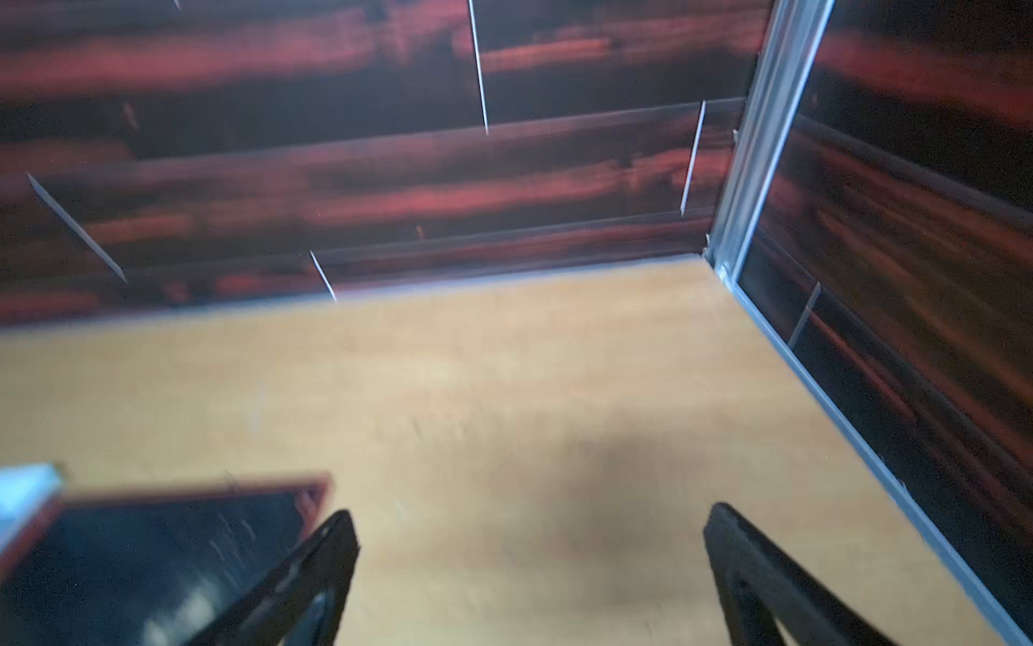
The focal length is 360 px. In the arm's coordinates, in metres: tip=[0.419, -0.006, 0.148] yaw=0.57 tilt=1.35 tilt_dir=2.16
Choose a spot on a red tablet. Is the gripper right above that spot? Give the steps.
Red tablet: at (168, 536)
Going straight down, the gripper lands: below the image
Gap right in the image ≈ -0.250 m
Gap up in the image ≈ 0.062 m
Image right, in the arm's axes = (cos(yaw), sin(yaw)) = (cos(0.57), sin(0.57)) = (0.842, 0.540)
Image up, in the arm's axes = (-sin(yaw), cos(yaw)) = (-0.540, 0.842)
Move = gap right × image right + gap up × image up = -0.250 × (0.842, 0.540) + 0.062 × (-0.540, 0.842) = (-0.244, -0.083) m
Target = tip + move = (0.419, -0.006) + (-0.244, -0.083) = (0.175, -0.089) m
Distance to move = √((-0.244)² + (-0.083)²) = 0.258 m
Lined up (within 0.02 m)? 0.258 ≥ 0.02, so no
